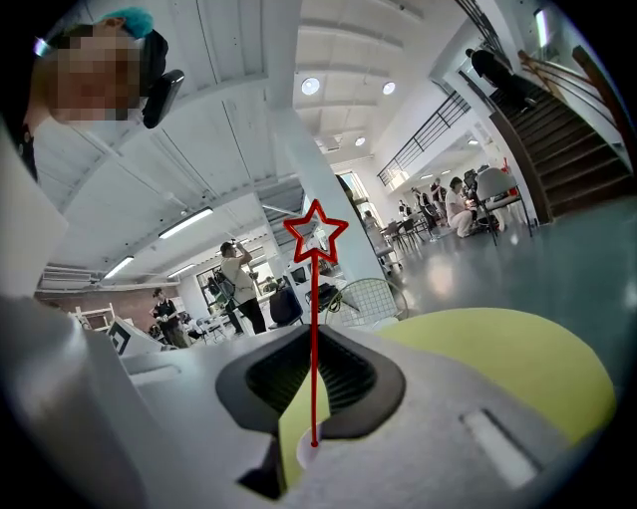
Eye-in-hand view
How far is pixel 408,134 from me, looking through this camera? Give it in inches. Reply in plain English. Answer: About 180.1 inches from the camera.
Can you tell how far pixel 207,194 is from the camera? Give it in inches. Reply in plain English. Answer: 87.9 inches from the camera.
Report the depth value at pixel 305,176. Give it in inches. Reply in plain English. Answer: The camera is 45.2 inches from pixel 305,176.
In terms of depth, which comes first from the camera: pixel 216,158 or pixel 378,291? Reply in plain English. Answer: pixel 378,291
